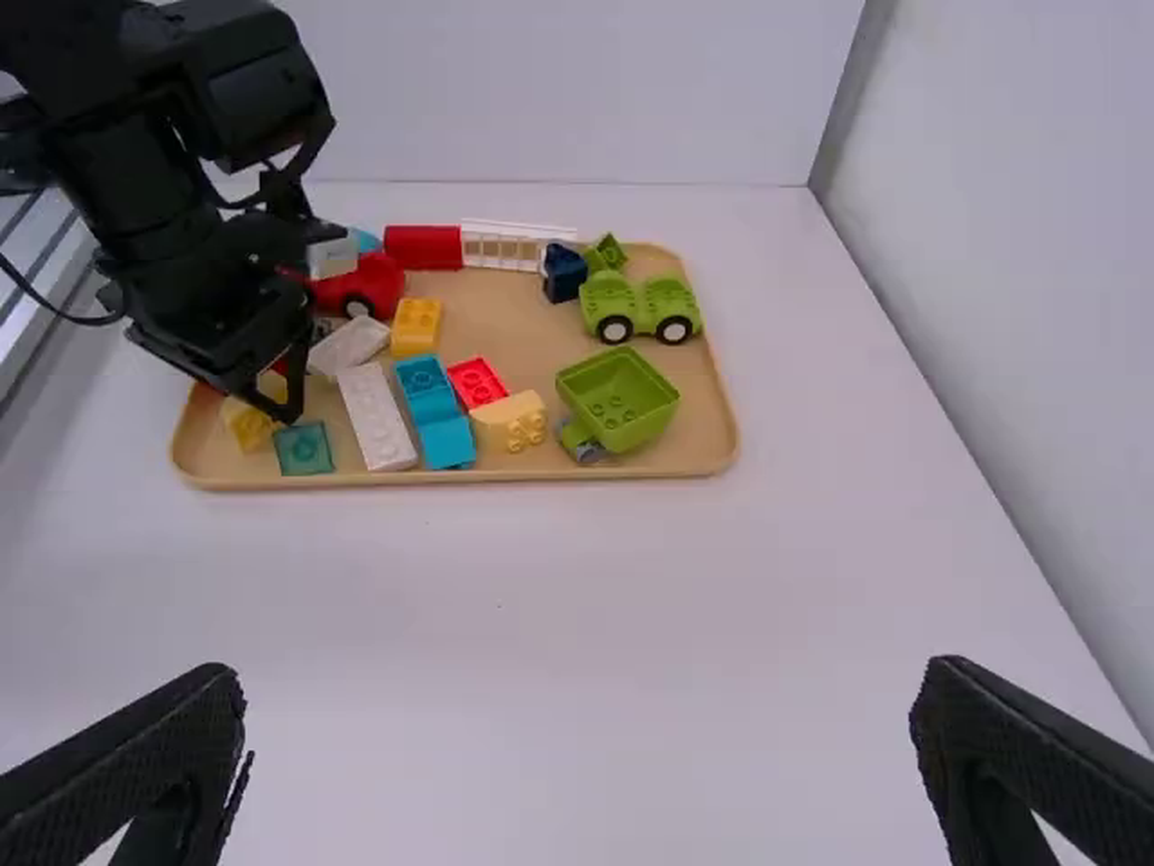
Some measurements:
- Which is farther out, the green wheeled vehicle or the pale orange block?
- the green wheeled vehicle
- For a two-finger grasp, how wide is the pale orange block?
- 47 mm
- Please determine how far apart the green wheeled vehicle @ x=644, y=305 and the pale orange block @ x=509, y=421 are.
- 174 mm
